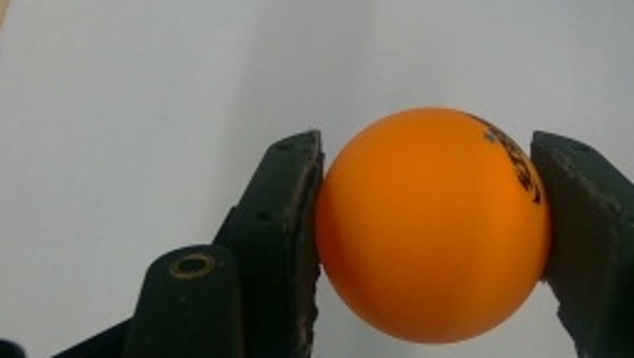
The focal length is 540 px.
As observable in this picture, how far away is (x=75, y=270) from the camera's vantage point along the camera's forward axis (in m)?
0.32

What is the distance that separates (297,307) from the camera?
7.4 cm

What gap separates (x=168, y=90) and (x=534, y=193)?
0.28 m

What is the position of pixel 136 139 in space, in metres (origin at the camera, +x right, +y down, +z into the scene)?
(-0.101, -0.023, 0.318)

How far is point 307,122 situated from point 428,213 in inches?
8.64

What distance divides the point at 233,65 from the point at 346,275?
24.9cm

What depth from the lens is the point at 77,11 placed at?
13.92 inches

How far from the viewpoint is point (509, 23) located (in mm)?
258

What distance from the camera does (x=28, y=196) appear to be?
13.25 inches

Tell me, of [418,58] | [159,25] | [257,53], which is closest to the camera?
[418,58]

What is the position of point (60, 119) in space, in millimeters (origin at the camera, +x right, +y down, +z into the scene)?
(-153, -36, 340)

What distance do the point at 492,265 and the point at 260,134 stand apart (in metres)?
0.23

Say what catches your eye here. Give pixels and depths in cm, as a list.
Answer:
- orange ball (430, 223): 6.9 cm

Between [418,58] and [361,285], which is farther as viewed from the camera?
[418,58]

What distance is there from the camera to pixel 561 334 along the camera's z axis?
0.742ft

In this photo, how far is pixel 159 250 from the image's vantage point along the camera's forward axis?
300 millimetres

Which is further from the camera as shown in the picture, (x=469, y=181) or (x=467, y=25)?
(x=467, y=25)

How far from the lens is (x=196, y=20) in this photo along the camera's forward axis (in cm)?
32.2
